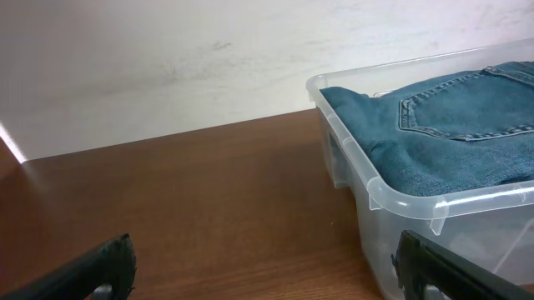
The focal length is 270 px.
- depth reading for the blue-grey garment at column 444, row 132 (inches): 10.4
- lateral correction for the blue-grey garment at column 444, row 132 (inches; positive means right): 6.8
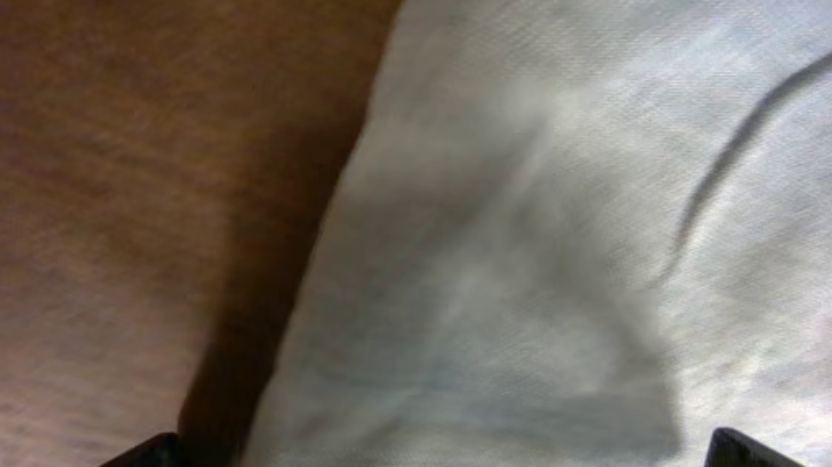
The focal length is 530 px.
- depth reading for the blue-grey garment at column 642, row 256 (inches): 4.0
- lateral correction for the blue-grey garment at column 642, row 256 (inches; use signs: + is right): 1.5
